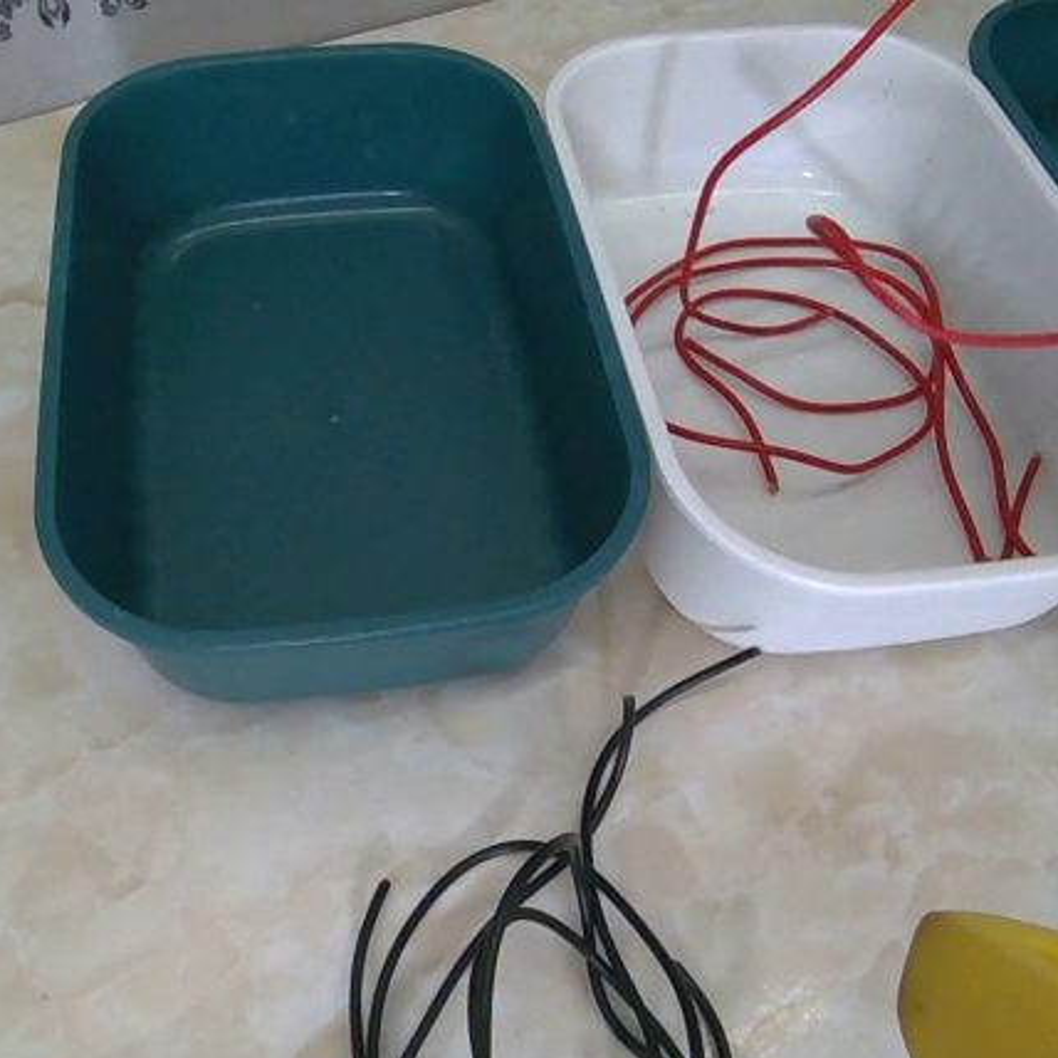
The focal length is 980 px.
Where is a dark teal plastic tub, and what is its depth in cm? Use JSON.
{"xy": [342, 451], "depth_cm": 34.2}
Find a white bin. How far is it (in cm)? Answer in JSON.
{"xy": [903, 154], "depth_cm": 38.1}
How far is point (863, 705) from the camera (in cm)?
29.9
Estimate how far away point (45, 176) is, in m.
0.42
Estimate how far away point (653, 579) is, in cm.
30.9
